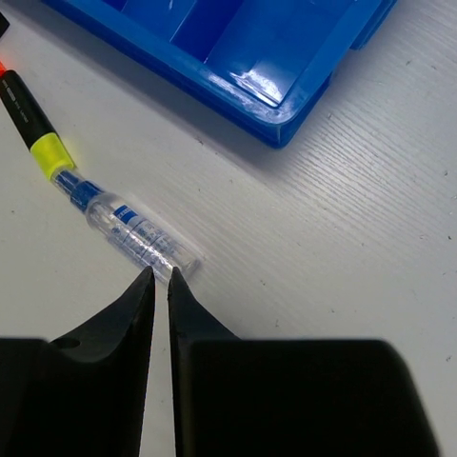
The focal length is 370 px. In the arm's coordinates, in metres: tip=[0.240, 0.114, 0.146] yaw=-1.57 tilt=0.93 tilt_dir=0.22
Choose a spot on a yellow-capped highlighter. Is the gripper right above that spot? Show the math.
Yellow-capped highlighter: at (36, 128)
Going straight down, the gripper lands at: (219, 258)
Offset right in the picture ≈ -0.149 m
Offset up in the picture ≈ 0.104 m
Picture right, in the arm's axes = (cos(yaw), sin(yaw)) = (cos(-1.57), sin(-1.57)) = (0.001, -1.000)
Picture up, in the arm's axes = (-sin(yaw), cos(yaw)) = (1.000, 0.001)
Move = offset right × picture right + offset up × picture up = -0.149 × (0.001, -1.000) + 0.104 × (1.000, 0.001) = (0.104, 0.149) m
Goal = tip + move = (0.240, 0.114) + (0.104, 0.149) = (0.344, 0.263) m
Length of the move = √(0.104² + 0.149²) = 0.182 m
Lined up (within 0.02 m)? 0.182 ≥ 0.02, so no
